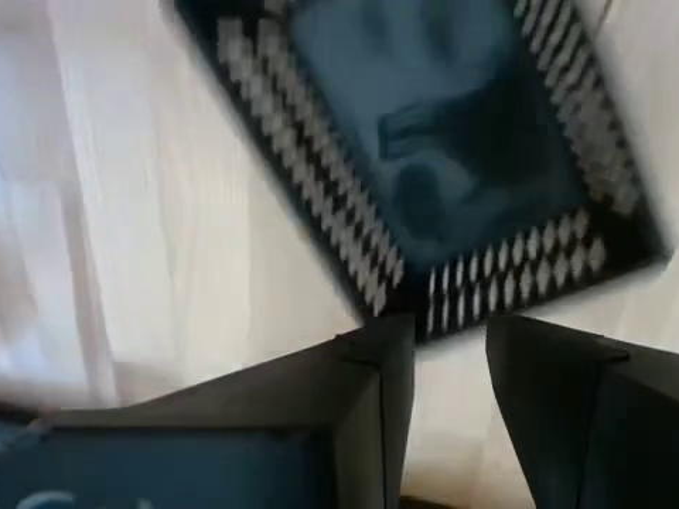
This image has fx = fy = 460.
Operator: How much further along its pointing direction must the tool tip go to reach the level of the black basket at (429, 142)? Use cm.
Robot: 11
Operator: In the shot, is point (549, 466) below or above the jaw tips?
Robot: below
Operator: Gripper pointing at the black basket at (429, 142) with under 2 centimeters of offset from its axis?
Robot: no
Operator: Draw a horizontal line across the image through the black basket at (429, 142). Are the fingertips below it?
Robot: yes
